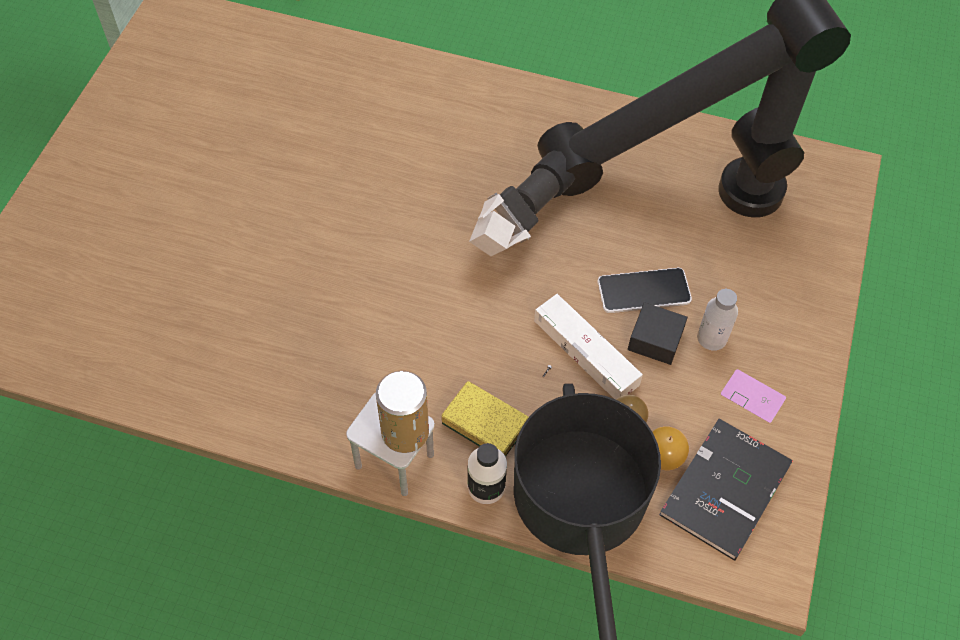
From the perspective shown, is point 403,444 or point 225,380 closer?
point 403,444

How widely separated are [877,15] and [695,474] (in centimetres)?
214.8

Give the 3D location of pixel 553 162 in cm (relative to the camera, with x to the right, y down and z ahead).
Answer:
(12.0, -25.7, 183.9)

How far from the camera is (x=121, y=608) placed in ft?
7.651

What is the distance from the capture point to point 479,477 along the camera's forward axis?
155.1 centimetres

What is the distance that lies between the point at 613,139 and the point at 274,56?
683 millimetres

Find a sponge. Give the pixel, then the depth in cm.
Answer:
(483,418), 166.1 cm

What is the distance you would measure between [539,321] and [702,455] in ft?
1.070

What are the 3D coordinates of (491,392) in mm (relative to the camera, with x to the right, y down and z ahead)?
(18, 110, 1715)

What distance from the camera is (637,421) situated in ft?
5.174

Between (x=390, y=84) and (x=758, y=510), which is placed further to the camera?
(x=390, y=84)

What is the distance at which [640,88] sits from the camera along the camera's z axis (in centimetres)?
310.7

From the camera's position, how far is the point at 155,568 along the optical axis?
7.800 feet

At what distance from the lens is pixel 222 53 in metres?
2.079

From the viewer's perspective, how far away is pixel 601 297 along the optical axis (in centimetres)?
180.0

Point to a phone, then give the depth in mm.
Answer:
[644,290], 1805 mm

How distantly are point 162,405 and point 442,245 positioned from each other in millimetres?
513

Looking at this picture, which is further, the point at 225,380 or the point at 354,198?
the point at 354,198

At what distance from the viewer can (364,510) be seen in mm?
2451
